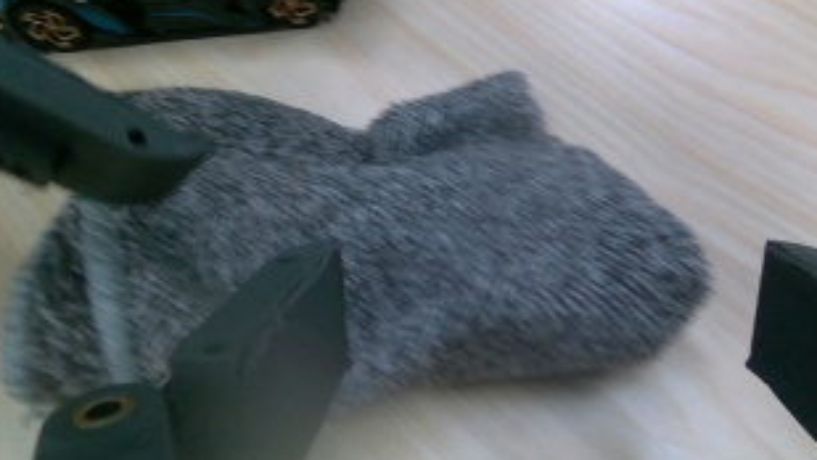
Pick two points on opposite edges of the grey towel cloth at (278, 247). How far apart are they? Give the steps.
Real span ≈ 13.5 cm
Edges: (30, 259), (685, 229)
Span in the image = √((685 − 30)² + (259 − 229)²) = 656 px
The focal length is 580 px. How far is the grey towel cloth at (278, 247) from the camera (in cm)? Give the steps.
Distance = focal length × real span ÷ span in the image = 580 × 13.5 ÷ 656 = 11.9 cm
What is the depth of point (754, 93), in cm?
20.6
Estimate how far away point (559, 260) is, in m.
0.12
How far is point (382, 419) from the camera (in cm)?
15.4
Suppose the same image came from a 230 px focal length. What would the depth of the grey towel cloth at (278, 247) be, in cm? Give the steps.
Distance = focal length × real span ÷ span in the image = 230 × 13.5 ÷ 656 = 4.7 cm
